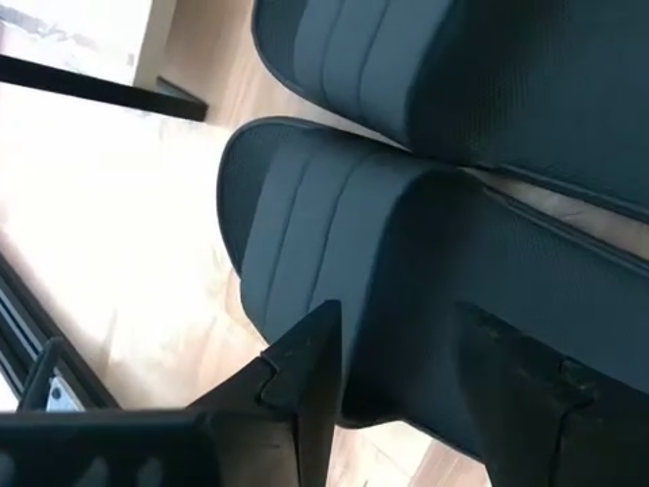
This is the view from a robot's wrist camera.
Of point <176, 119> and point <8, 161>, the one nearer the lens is point <176, 119>.
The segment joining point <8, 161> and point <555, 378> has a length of 51.7 cm.
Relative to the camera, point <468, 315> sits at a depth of 9.4 cm.
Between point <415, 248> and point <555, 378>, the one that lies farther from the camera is point <415, 248>.
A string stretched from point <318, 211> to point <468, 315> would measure 6.2 cm.
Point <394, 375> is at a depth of 15.4 cm.
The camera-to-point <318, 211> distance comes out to 13.9 cm.
